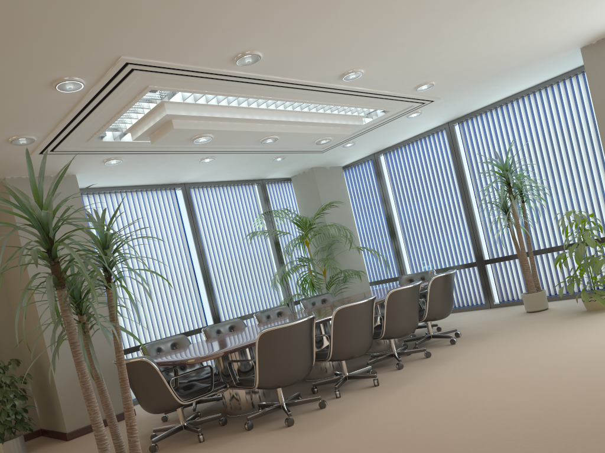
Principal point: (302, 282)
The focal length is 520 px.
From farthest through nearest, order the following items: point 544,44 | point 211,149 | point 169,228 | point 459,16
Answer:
point 169,228 > point 211,149 > point 544,44 > point 459,16

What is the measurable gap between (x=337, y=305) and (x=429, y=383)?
6.45ft

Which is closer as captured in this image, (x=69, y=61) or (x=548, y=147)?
(x=69, y=61)

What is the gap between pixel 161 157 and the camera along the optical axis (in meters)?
6.47

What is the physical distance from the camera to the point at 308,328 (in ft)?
14.9

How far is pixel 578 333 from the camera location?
5266mm

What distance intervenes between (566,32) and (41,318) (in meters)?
6.43

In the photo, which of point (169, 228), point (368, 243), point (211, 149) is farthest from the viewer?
point (368, 243)

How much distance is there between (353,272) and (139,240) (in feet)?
10.6

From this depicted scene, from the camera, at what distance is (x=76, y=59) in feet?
11.9

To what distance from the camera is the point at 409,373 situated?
5.25 metres

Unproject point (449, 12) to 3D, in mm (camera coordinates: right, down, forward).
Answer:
(1209, -2215, 4271)

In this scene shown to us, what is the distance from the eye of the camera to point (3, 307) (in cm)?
644

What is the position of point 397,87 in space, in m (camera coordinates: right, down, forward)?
(1.08, -2.21, 5.90)

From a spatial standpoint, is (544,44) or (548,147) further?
(548,147)

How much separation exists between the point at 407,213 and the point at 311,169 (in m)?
1.89

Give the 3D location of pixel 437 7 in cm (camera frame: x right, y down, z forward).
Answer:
(107, -218, 414)

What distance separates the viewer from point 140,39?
11.7 ft

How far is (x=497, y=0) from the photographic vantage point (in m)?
4.26

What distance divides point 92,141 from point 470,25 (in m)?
3.80

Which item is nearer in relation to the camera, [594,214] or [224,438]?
[224,438]

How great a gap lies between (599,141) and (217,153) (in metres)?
5.10

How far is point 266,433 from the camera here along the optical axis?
4322mm
